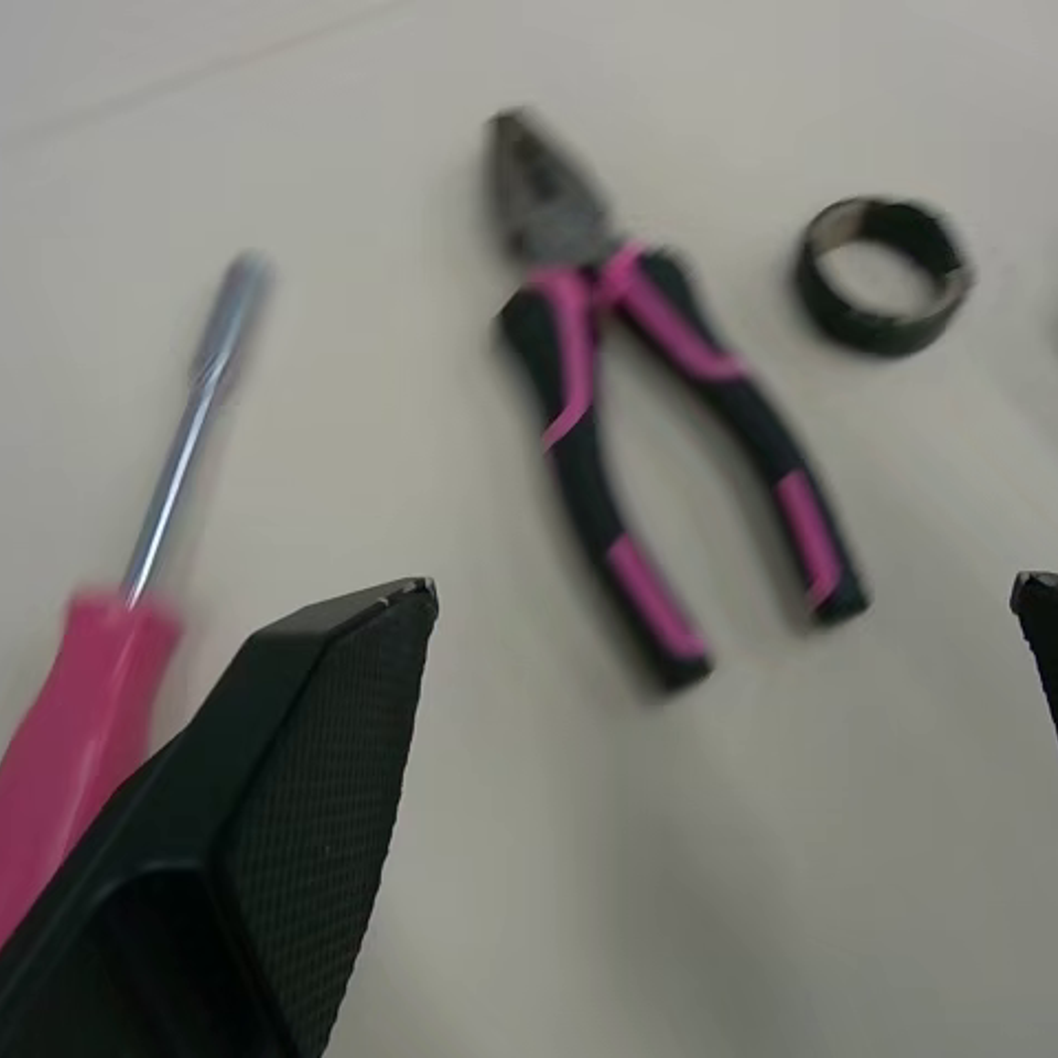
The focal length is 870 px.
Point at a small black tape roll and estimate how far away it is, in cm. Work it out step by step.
Position in the image: (900, 225)
Edges: (804, 231), (951, 315)
Size in pixels = sqrt((951 - 804)^2 + (315 - 231)^2) = 169 px
Physical size ≈ 4.1 cm
Distance from the camera = focal length * physical size / size in pixels = 870 * 4.1 / 169 = 21.1 cm
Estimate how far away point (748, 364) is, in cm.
21.4
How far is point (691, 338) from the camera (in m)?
0.193
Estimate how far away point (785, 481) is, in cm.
18.2
